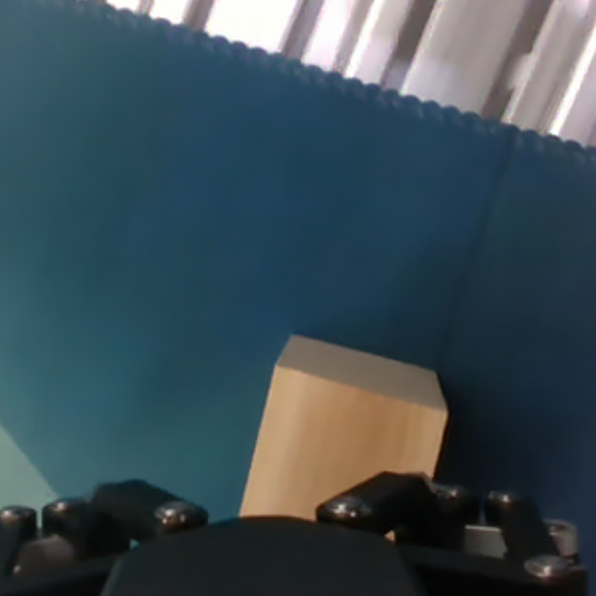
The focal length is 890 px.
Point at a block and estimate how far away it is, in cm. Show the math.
Location: (357, 406)
Edges: (263, 424), (434, 465)
Size in pixels = sqrt((434 - 263)^2 + (465 - 424)^2) = 176 px
Real size ≈ 5.9 cm
Distance from the camera = focal length * real size / size in pixels = 890 * 5.9 / 176 = 29.8 cm
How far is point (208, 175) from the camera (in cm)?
35.7
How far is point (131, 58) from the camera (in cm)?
35.6
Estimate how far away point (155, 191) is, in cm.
36.0
